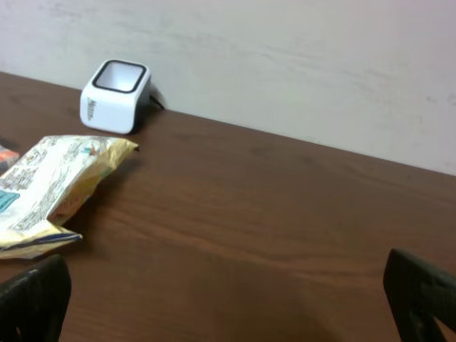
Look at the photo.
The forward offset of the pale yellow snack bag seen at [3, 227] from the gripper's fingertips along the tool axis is 13.2 cm.
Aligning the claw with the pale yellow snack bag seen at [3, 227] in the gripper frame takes 17.7 cm to the left and 7.4 cm down.
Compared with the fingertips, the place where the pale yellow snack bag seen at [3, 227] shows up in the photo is higher.
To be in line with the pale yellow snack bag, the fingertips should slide 17.7 cm to the left.
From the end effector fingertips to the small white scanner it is 44.7 cm.
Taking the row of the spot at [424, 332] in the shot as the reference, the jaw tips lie above it.
